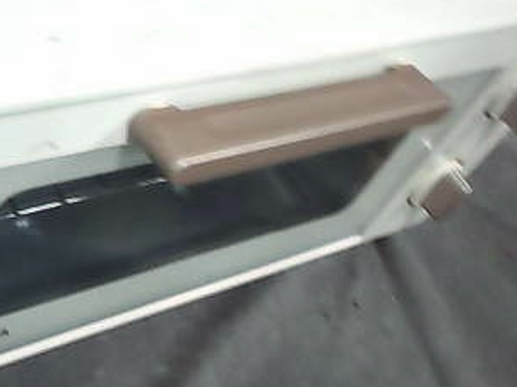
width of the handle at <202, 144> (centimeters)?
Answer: 2.5 centimeters
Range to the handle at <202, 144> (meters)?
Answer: 0.246 meters
